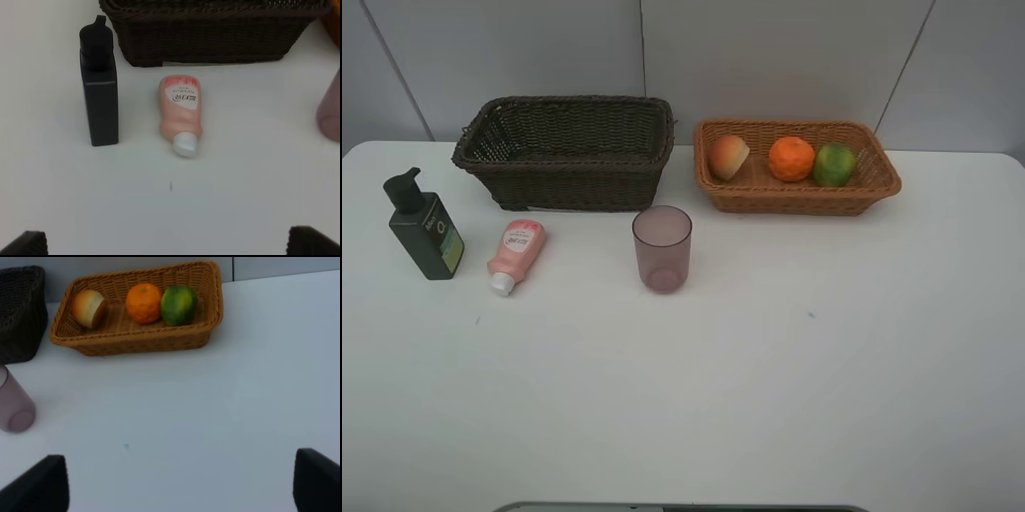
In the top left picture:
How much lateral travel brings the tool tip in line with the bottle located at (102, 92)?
left: 5.7 centimeters
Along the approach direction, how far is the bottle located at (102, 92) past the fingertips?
26.7 centimeters
